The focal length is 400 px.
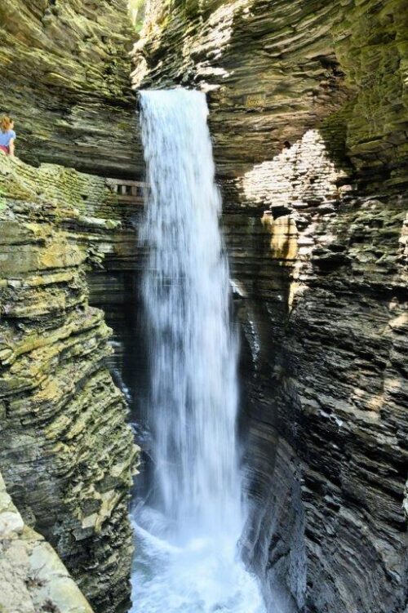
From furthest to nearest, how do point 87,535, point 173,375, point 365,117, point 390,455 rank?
point 173,375, point 365,117, point 390,455, point 87,535

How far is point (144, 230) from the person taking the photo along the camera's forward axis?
565 inches

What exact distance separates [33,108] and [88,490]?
1120 centimetres

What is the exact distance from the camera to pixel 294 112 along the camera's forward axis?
1309 cm

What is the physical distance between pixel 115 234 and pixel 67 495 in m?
9.06

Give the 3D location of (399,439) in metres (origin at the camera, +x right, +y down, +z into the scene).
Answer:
(3.95, 2.69, 8.17)

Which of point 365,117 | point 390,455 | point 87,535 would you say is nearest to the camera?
point 87,535

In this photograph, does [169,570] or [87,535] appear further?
[169,570]

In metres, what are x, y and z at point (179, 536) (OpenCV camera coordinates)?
(-0.83, 7.68, 13.51)

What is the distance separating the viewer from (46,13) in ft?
39.7

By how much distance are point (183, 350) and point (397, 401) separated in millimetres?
7718

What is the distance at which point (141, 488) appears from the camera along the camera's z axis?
1505 centimetres

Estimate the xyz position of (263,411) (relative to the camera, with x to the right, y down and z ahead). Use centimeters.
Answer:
(198, 347, 1335)

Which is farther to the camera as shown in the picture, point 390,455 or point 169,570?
point 169,570

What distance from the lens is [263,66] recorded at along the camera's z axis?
13.3 meters

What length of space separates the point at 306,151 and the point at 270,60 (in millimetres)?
3422

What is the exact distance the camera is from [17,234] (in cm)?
669

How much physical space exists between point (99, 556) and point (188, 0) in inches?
681

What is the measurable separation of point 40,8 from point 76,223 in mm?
6427

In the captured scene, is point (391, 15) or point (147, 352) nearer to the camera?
point (391, 15)

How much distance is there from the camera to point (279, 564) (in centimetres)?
1073

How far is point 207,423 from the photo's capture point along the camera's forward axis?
1430 centimetres

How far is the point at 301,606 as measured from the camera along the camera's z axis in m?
9.49
